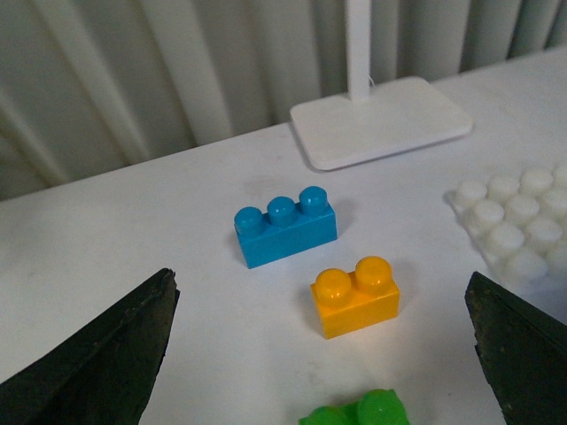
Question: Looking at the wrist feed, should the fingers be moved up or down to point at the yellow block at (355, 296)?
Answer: Down.

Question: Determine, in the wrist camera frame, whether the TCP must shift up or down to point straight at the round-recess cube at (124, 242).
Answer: I can't tell, because I don't see any round-recess cube.

